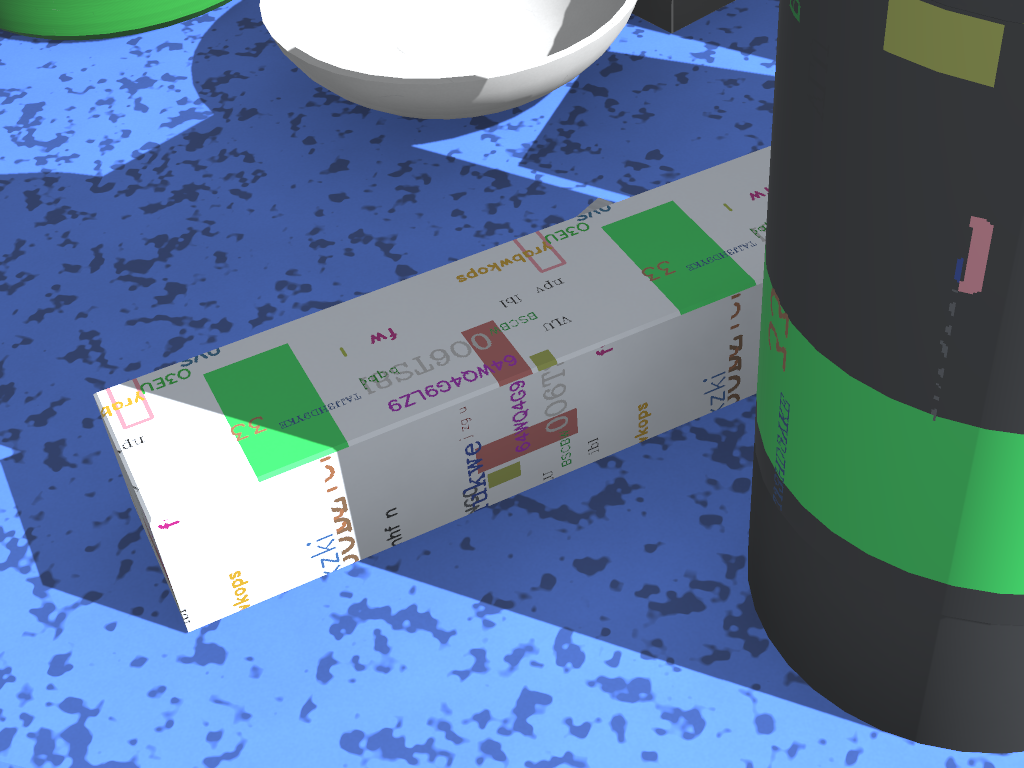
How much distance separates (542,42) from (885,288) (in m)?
0.278

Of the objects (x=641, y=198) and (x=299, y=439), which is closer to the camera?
(x=299, y=439)

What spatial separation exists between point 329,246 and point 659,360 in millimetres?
121

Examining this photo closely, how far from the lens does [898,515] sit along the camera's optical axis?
0.249 meters

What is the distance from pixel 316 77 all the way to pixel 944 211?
0.264m

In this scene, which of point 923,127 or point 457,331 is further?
point 457,331

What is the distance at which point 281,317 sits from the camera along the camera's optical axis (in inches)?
15.49

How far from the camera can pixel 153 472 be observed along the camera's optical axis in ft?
0.996

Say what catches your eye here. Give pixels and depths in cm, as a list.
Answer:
- box [444,390]: 31.5 cm

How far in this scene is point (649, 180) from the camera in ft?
1.399

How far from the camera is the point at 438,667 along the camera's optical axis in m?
0.308

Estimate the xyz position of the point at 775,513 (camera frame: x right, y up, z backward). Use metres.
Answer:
(0.050, -0.025, -0.282)

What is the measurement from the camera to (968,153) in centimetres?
19.8

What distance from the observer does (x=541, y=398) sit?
1.064 feet

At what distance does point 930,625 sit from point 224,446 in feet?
0.474

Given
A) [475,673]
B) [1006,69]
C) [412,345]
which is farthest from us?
[412,345]

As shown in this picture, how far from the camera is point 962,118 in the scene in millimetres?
195

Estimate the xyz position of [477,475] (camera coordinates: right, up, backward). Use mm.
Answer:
(-8, -20, -330)
